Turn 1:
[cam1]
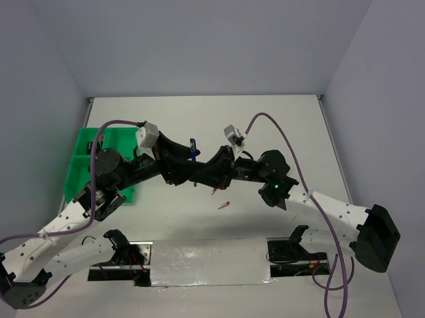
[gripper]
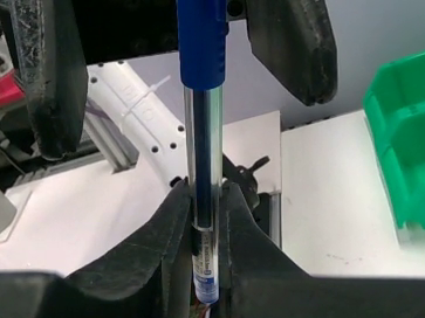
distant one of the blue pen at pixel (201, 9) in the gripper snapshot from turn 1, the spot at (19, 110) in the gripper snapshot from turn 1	The spot at (19, 110) in the gripper snapshot from turn 1
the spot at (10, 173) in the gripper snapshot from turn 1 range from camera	2649 millimetres
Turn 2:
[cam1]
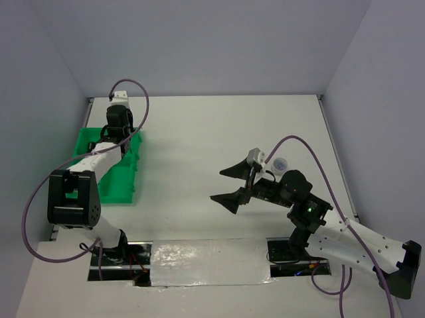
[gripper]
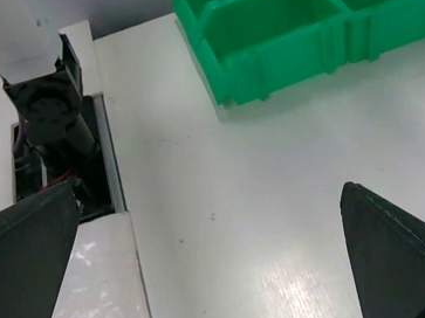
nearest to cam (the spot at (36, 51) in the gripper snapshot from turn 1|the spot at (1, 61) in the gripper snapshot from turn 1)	The spot at (36, 51) in the gripper snapshot from turn 1
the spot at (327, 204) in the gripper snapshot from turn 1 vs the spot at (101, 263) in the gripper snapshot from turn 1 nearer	The spot at (101, 263) in the gripper snapshot from turn 1
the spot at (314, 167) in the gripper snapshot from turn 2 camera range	486 millimetres
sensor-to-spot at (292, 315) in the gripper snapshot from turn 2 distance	396 millimetres
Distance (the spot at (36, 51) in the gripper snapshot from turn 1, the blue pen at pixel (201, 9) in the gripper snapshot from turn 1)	33 millimetres
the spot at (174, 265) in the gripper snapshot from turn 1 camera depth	84 millimetres
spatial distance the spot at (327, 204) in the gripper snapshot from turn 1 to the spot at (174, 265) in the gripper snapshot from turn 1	522 millimetres
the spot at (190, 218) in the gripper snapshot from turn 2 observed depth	478 millimetres
